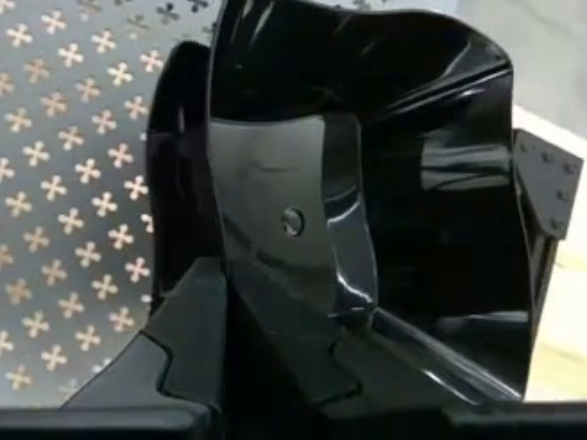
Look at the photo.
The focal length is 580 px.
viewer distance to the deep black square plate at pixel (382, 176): 0.181 meters
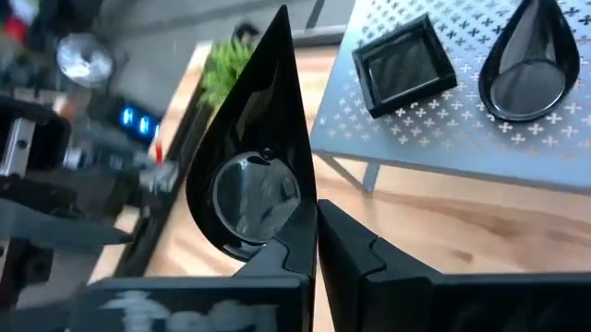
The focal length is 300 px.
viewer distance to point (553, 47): 0.186 meters
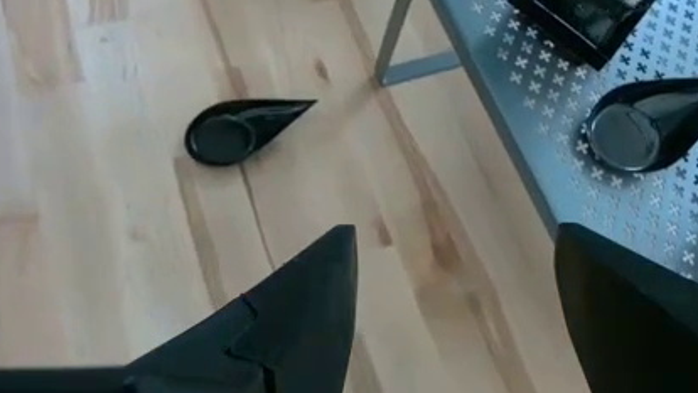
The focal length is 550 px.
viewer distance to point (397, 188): 0.424 meters
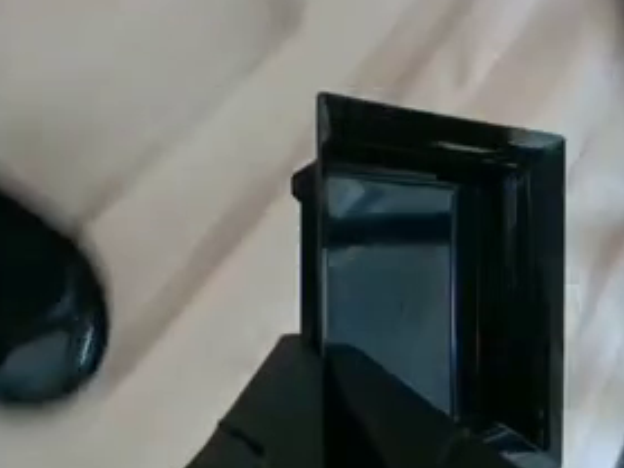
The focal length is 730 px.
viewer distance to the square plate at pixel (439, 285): 0.132 meters
